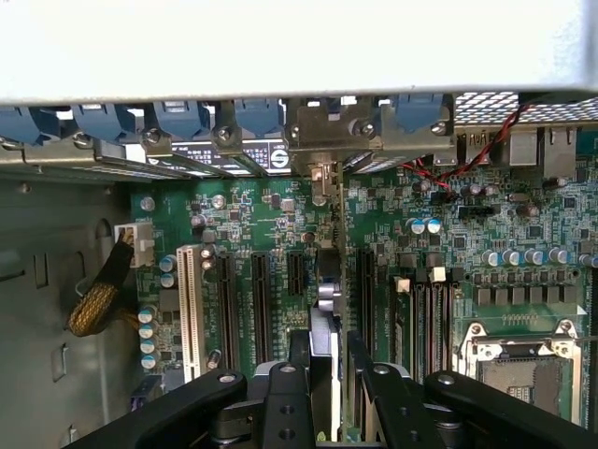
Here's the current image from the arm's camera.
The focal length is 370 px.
Camera distance of the spot at pixel (551, 408) in millimeters? Answer in JSON.

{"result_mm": 225}

Of the two, the spot at pixel (444, 247) and the spot at pixel (38, 210), which one is farther back? Answer in JSON.

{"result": "spot at pixel (444, 247)"}

please estimate depth for the spot at pixel (426, 290)
Answer in millimeters. Answer in JSON.

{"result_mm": 217}

distance from camera to the spot at pixel (553, 275) in millimeters? Answer in JSON.

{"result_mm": 219}

